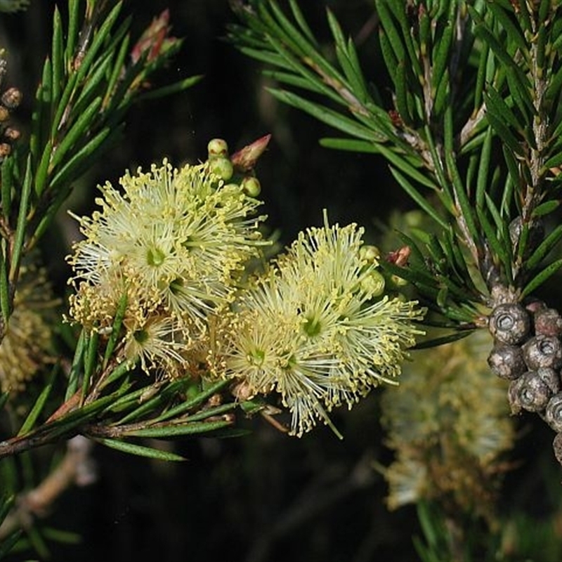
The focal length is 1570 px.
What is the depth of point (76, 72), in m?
0.22
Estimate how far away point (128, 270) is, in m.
0.21
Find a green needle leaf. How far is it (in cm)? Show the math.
Position in the image: (140, 449)
Edge pixels: (95, 440), (185, 459)
Apparent size = √((185 - 95)² + (459 - 440)²) = 92 px
Real size ≈ 1.2 cm
Distance from the camera = focal length × real size / apparent size = 1570 × 1.2 / 92 = 20.5 cm
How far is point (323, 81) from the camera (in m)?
0.25
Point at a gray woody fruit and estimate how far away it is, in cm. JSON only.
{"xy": [506, 361], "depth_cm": 21.4}
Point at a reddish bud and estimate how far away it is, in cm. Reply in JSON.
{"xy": [250, 154], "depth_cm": 22.0}
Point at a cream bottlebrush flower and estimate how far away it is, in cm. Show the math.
Position in the image: (318, 329)
Edge pixels: (265, 392), (360, 230)
Apparent size = √((360 - 265)² + (392 - 230)²) = 188 px
Real size ≈ 2.6 cm
Distance from the camera = focal length × real size / apparent size = 1570 × 2.6 / 188 = 21.7 cm
